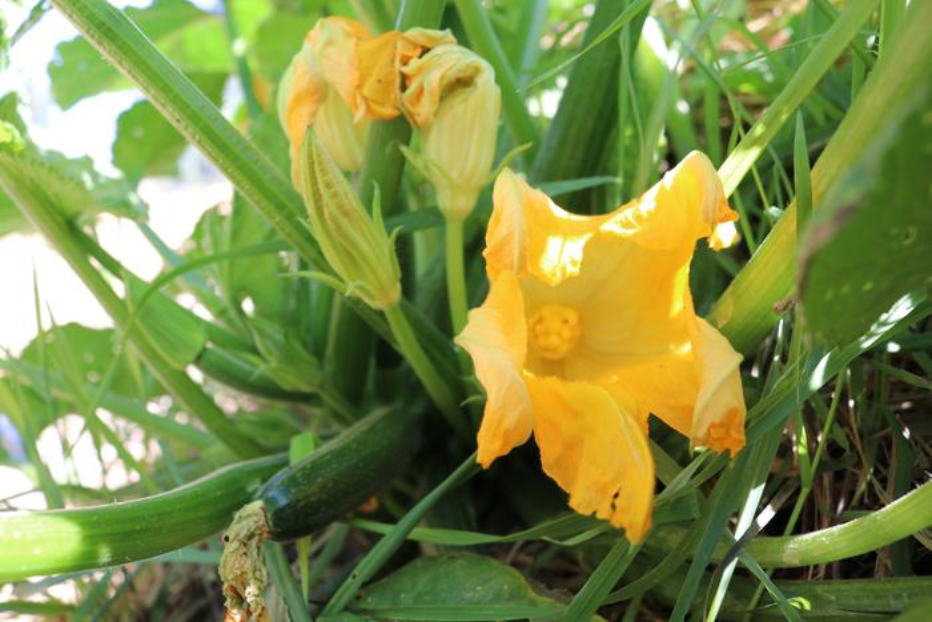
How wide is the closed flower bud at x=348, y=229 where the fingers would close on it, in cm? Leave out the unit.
2.7
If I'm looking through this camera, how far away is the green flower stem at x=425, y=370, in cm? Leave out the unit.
71.1
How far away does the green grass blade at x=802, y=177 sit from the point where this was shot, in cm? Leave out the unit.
57.5
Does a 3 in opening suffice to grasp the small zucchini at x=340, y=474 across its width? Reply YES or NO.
YES
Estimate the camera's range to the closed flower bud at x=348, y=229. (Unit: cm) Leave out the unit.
63.2
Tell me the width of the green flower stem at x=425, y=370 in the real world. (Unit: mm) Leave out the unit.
9
